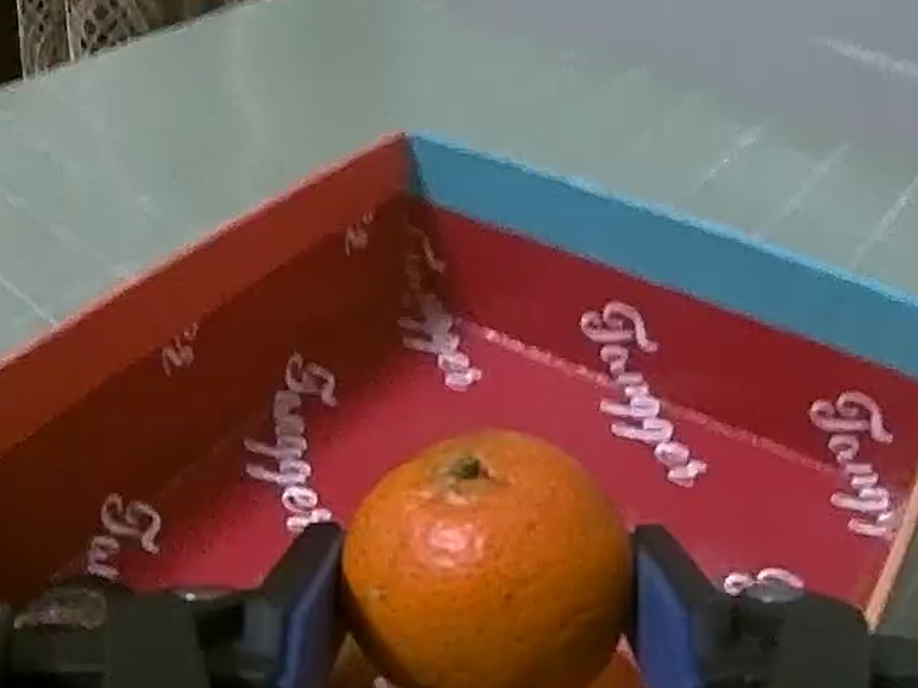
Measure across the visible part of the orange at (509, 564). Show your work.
True span: about 3.4 cm
Endpoints: (366, 653), (612, 502)
Span in the image = sqrt((612 - 366)^2 + (653 - 502)^2) = 289 px
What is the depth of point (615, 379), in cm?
29.8
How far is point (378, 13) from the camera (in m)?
0.576
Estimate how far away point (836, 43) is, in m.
0.508
